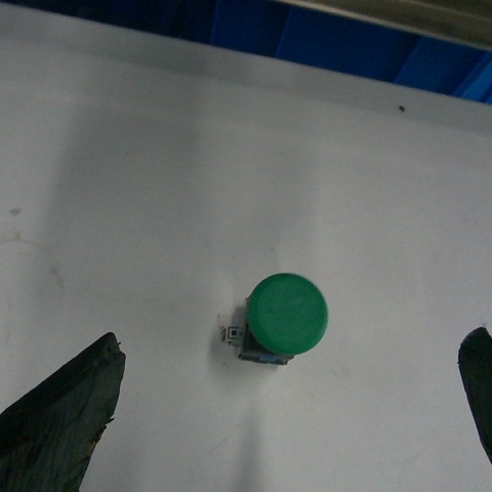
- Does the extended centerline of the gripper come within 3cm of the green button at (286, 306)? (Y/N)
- N
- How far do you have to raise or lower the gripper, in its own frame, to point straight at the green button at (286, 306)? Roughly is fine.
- 4cm down
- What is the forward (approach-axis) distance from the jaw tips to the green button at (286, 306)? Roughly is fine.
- 7cm
